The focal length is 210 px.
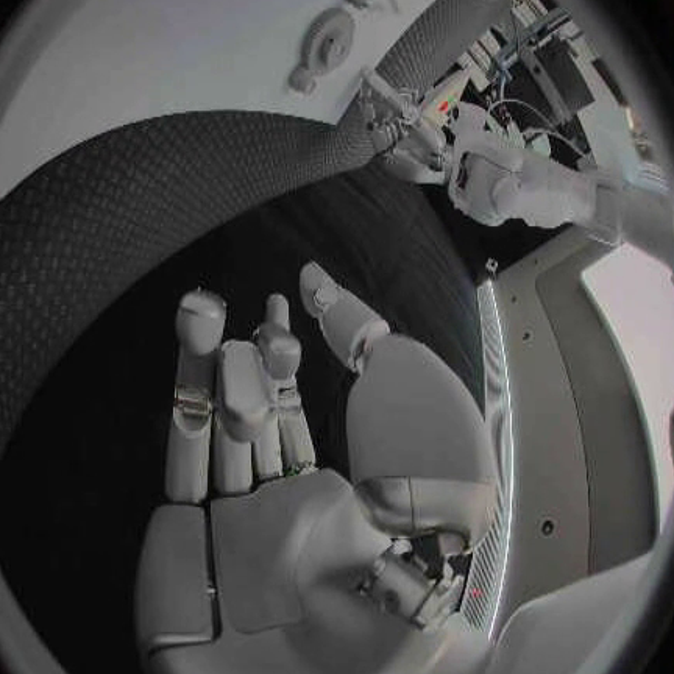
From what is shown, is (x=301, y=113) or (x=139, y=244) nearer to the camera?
(x=139, y=244)

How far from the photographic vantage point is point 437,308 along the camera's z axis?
1.615 m

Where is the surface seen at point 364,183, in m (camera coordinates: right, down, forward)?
(0.234, -0.984, 1.536)

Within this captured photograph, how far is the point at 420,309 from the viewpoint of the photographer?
56.82 inches

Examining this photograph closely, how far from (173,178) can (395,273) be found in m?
1.378

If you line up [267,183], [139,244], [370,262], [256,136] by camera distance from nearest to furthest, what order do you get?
[139,244] < [256,136] < [267,183] < [370,262]

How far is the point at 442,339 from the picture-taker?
5.005 ft

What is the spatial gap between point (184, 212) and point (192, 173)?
0.132 feet

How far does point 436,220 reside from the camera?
89.08 inches

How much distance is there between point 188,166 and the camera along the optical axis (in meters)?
0.129

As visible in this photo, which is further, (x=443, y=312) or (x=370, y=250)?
(x=443, y=312)

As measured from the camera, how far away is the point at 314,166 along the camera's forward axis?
14.31 inches

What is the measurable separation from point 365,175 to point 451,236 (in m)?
1.540

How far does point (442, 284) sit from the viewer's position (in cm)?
180.5

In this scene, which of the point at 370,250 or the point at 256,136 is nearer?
the point at 256,136

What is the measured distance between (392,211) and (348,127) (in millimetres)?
1497

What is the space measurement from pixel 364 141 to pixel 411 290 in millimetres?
1084

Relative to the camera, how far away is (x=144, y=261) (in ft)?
0.495

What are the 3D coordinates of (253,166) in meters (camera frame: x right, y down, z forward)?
(-0.096, -0.168, 0.213)

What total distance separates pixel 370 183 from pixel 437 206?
1.276 m

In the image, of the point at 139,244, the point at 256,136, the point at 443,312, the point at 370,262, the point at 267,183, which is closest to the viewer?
the point at 139,244

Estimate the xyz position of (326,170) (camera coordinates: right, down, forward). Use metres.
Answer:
(-0.018, -0.311, 0.440)

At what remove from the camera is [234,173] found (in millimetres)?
195
